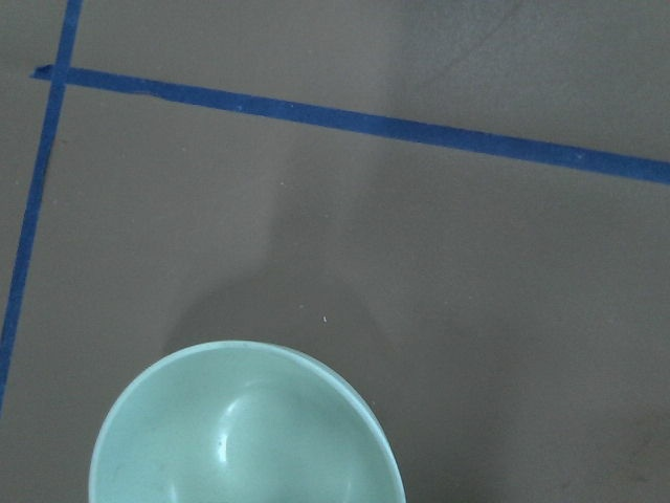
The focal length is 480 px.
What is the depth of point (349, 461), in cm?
23.0
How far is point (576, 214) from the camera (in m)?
0.22
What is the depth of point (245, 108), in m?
0.26
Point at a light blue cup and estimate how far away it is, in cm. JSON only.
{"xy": [228, 421], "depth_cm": 24.4}
